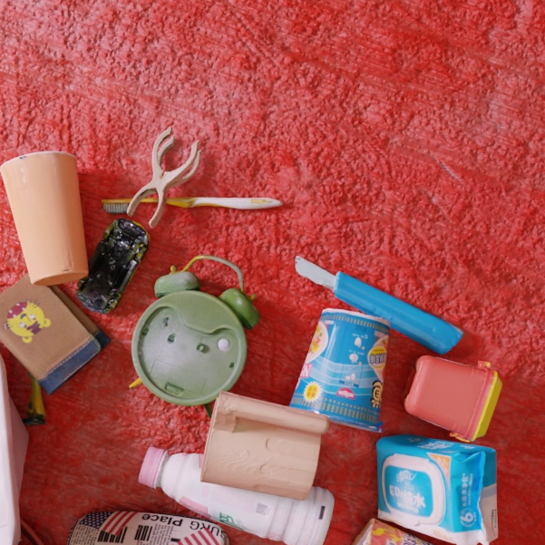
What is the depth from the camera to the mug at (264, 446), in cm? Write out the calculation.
Edges: (207, 434), (318, 461)
Real span across the line of sight: about 10.9 cm
Apparent span = sqrt((318 - 207)^2 + (461 - 434)^2) = 114 px
Focal length: about 830 px
Depth = focal length * real span / apparent span = 830 * 10.9 / 114 = 79.4 cm
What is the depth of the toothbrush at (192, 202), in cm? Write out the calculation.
Edges: (102, 206), (281, 201)
Real span across the line of sight: about 18.8 cm
Apparent span = sqrt((281 - 102)^2 + (206 - 201)^2) = 179 px
Depth = focal length * real span / apparent span = 830 * 18.8 / 179 = 87.2 cm
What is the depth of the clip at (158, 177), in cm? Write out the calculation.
Edges: (197, 141), (150, 228)
Real span across the line of sight: about 10.1 cm
Apparent span = sqrt((197 - 150)^2 + (228 - 141)^2) = 99 px
Depth = focal length * real span / apparent span = 830 * 10.1 / 99 = 84.7 cm
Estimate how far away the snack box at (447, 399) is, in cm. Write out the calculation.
Edges: (412, 380), (496, 405)
Real span across the line of sight: about 8.8 cm
Apparent span = sqrt((496 - 412)^2 + (405 - 380)^2) = 88 px
Depth = focal length * real span / apparent span = 830 * 8.8 / 88 = 83.0 cm
